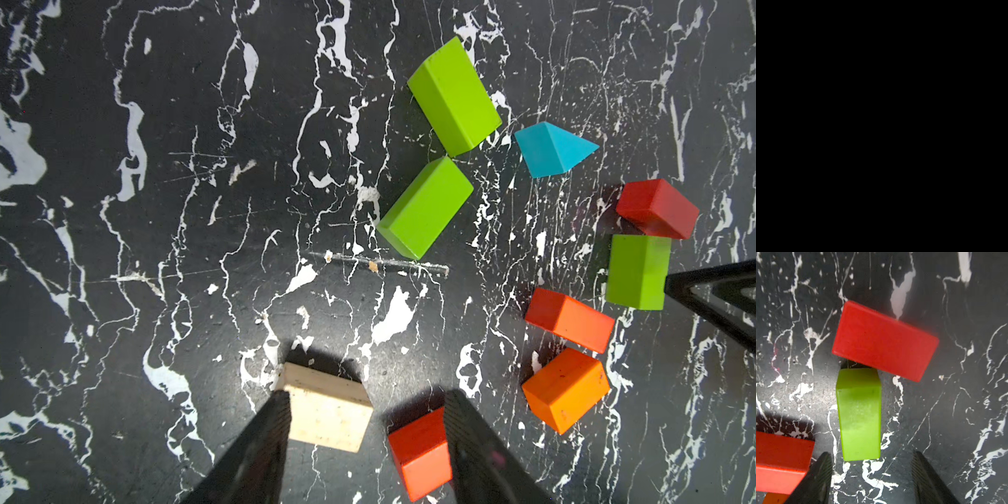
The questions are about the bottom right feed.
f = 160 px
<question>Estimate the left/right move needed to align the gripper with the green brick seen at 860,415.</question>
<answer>1.0cm to the left</answer>
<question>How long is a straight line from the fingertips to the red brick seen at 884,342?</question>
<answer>6.5cm</answer>
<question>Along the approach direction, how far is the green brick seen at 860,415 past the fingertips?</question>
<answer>2.0cm</answer>
